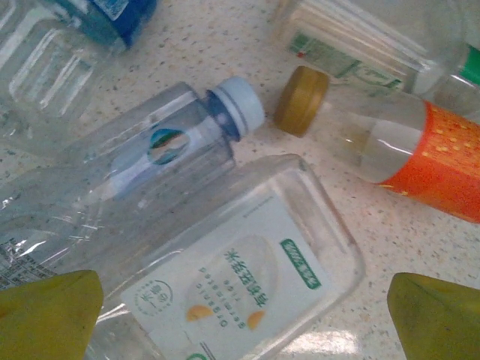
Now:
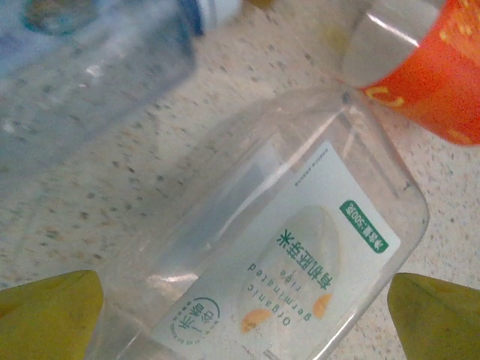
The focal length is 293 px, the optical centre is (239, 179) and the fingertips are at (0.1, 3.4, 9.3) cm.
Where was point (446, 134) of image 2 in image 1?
[452, 214]
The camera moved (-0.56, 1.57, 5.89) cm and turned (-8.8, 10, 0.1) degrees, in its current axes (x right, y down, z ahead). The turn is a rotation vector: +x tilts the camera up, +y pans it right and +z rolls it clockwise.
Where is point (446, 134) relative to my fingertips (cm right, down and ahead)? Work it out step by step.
Match in image 1: (452, 214)
Lens distortion: small
Without the rotation = (452, 214) rotated by (8.8, -10, -0.1) degrees = (381, 167)
Disparity in x = 381 - 446 = -65 px
Pixels from centre = 381 - 239 = 142 px
Depth = (focal length * move right - pixels from centre * move ahead) / disparity = (293 * (-0.56) - 142 * 5.89) / (-65) = (-164.08 - 836.38) / (-65) = -1000.46 / (-65) = 15.4 cm
Right of the camera = (x - centre x) * depth / focal length = (446 - 239) * 15.4 / 293 = 10.9 cm
Down from the camera = (y - centre y) * depth / focal length = (134 - 179) * 15.4 / 293 = -2.4 cm
From the fingertips = (right, down, depth) - fingertips = (10.9, -2.4, 15.4) - (0.1, 3.4, 9.3) = (10.8, -5.8, 6.1) cm
If I closed now, would that point be between the fingertips? no
